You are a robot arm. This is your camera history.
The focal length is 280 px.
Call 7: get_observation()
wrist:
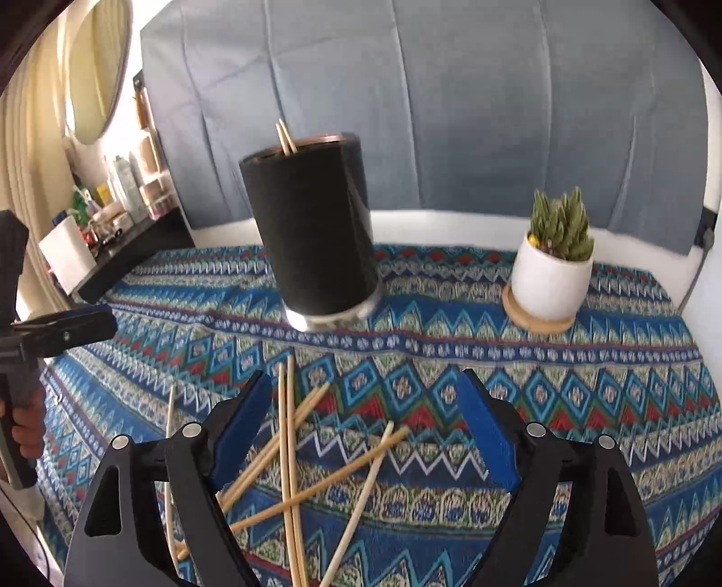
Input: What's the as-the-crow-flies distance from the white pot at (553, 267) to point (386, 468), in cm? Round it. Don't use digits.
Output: Nineteen centimetres.
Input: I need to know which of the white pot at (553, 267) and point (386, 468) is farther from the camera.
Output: The white pot at (553, 267).
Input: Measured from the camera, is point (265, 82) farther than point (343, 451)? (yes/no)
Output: Yes.
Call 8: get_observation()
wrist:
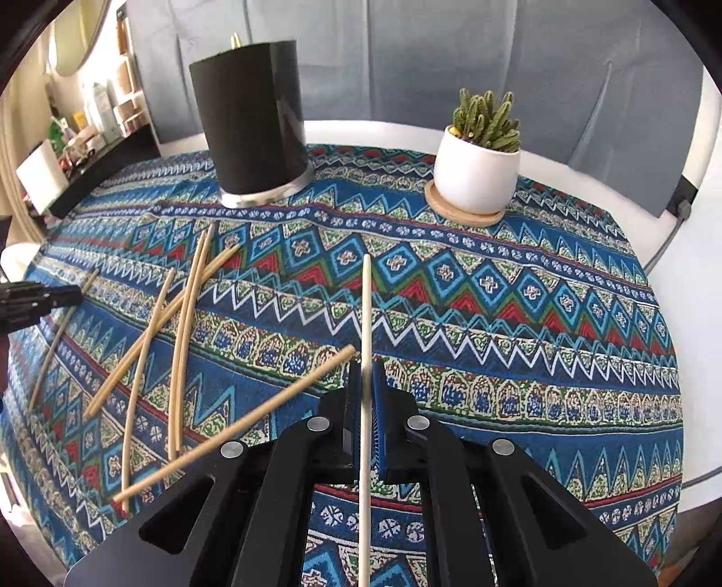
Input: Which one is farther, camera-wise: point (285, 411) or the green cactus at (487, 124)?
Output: The green cactus at (487, 124).
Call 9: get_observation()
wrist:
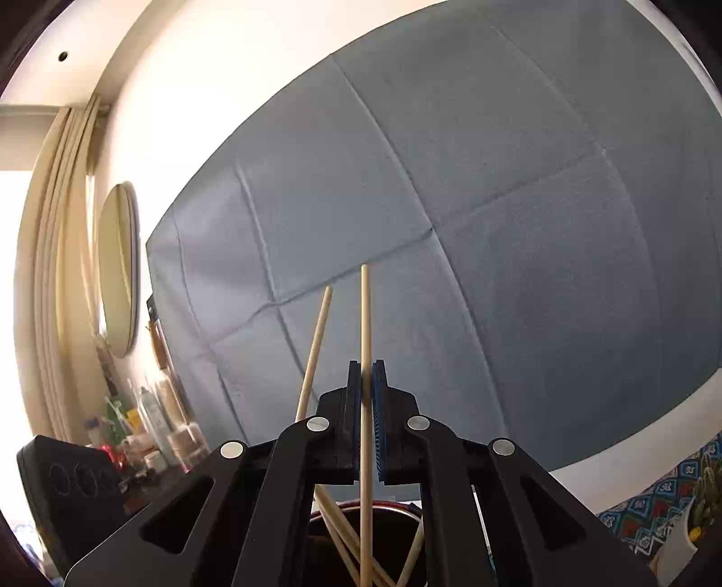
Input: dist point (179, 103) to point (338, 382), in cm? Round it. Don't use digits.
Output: Seventy-three centimetres.
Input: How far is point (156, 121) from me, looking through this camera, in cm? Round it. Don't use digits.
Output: Fifty centimetres.
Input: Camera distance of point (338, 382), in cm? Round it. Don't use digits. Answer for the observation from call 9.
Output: Thirty-one centimetres.
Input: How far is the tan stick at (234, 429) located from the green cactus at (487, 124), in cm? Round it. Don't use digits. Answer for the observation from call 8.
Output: Twenty-eight centimetres.
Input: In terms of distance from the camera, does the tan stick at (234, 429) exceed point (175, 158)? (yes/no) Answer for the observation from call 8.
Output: No.
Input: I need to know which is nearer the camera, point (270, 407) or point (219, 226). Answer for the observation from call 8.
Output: Point (270, 407).
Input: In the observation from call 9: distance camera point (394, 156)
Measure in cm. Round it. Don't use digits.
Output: Twenty-six centimetres.
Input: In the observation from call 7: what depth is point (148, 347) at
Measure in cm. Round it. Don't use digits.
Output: Twenty-eight centimetres.
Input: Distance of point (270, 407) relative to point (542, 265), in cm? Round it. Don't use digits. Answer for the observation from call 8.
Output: Twenty-three centimetres.
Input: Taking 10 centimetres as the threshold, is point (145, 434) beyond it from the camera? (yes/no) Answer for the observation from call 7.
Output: Yes.
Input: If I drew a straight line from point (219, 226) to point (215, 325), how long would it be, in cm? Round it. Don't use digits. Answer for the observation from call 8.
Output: Twelve centimetres.
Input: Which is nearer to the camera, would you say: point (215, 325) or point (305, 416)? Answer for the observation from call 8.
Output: Point (305, 416).
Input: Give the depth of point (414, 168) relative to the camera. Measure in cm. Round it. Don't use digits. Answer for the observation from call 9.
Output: Twenty-five centimetres.
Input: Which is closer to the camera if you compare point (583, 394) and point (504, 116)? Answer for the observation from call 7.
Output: Point (583, 394).
